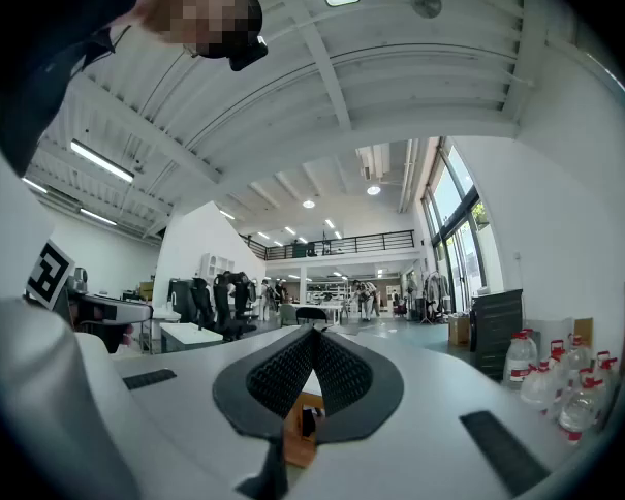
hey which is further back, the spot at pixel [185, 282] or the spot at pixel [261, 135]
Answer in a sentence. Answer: In terms of distance to the camera, between the spot at pixel [185, 282] and the spot at pixel [261, 135] the larger belongs to the spot at pixel [185, 282].
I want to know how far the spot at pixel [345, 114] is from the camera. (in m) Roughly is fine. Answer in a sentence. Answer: The distance from the camera to the spot at pixel [345, 114] is 1.1 m.
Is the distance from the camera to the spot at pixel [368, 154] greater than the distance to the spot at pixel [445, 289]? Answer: Yep.
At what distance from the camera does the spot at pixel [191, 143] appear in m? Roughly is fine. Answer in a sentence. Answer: The depth of the spot at pixel [191, 143] is 1.4 m.
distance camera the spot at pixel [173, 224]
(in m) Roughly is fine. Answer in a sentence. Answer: The spot at pixel [173, 224] lies at roughly 2.5 m from the camera.
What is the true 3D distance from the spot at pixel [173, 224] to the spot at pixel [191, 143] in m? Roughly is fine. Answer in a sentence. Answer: The segment joining the spot at pixel [173, 224] and the spot at pixel [191, 143] has a length of 1.9 m.
